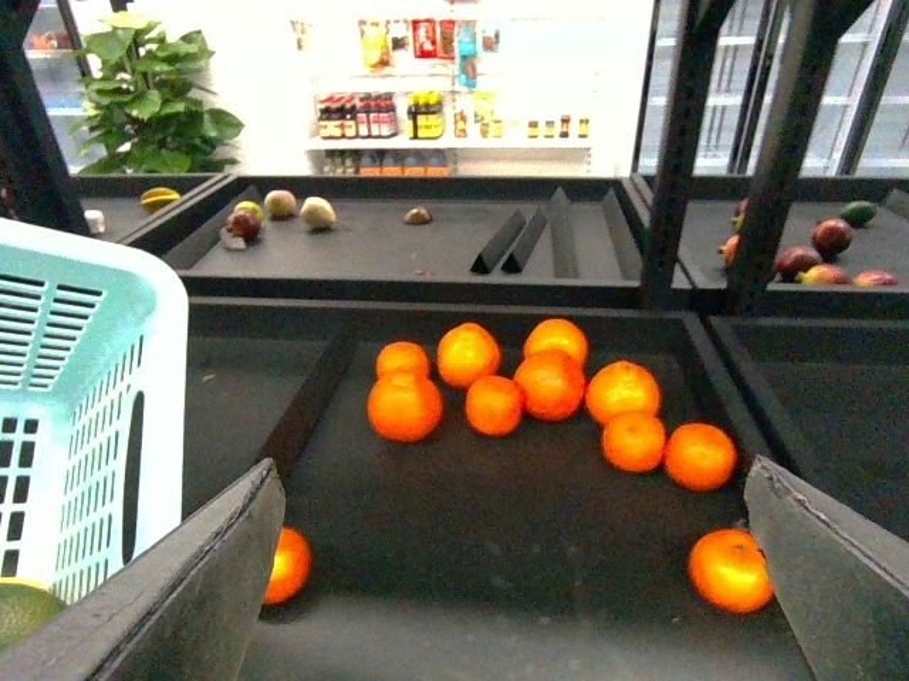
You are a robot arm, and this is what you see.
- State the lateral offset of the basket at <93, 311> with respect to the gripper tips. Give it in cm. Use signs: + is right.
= -24.2
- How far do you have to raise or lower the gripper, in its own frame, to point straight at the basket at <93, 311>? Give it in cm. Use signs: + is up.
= -9.1
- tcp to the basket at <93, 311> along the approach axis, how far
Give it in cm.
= 24.7
